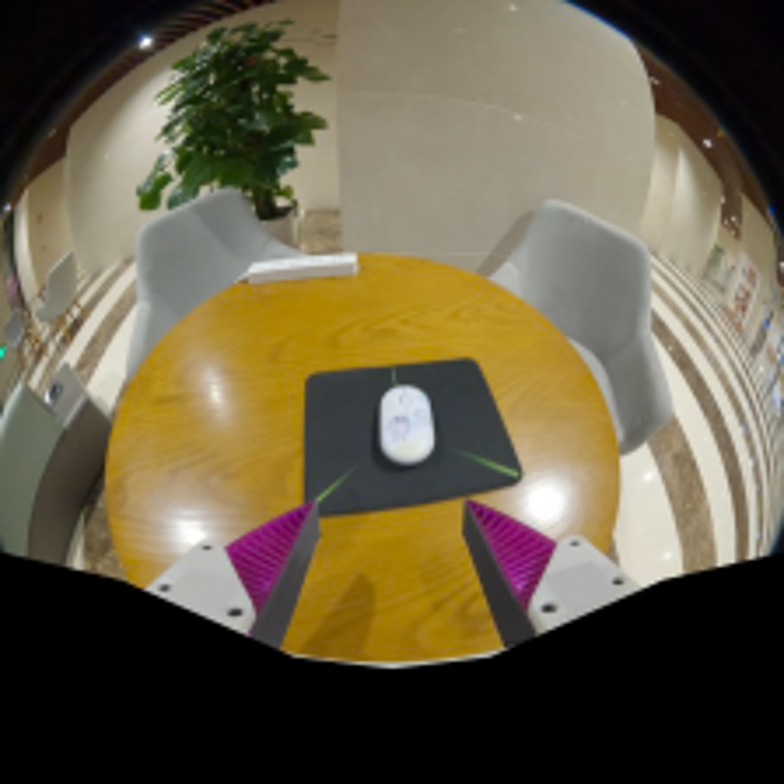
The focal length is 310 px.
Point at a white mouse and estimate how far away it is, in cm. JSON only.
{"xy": [407, 435], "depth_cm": 32.6}
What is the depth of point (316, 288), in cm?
55.9
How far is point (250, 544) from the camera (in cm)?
10.5
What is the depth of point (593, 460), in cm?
33.7
